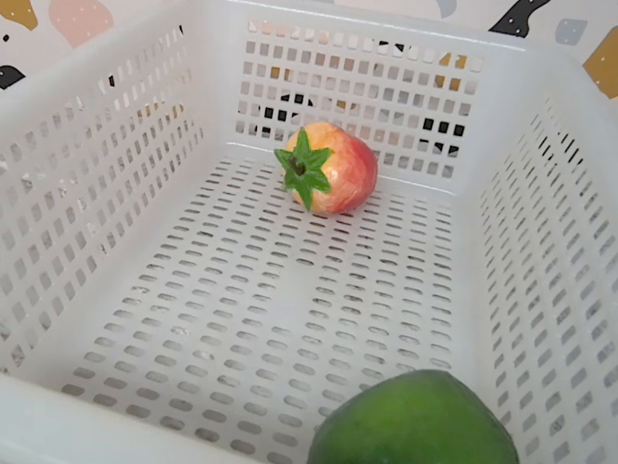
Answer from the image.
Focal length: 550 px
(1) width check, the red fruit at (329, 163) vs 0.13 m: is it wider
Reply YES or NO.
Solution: NO
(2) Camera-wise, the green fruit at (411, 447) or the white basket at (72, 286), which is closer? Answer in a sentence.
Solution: For the green fruit at (411, 447) versus the white basket at (72, 286), closer to the camera is the green fruit.
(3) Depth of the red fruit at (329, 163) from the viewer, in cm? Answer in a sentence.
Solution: Relative to the camera, the red fruit at (329, 163) sits at a depth of 33.2 cm.
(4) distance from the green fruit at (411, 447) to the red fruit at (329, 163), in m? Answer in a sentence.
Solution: The green fruit at (411, 447) and the red fruit at (329, 163) sit about 0.185 m from each other.
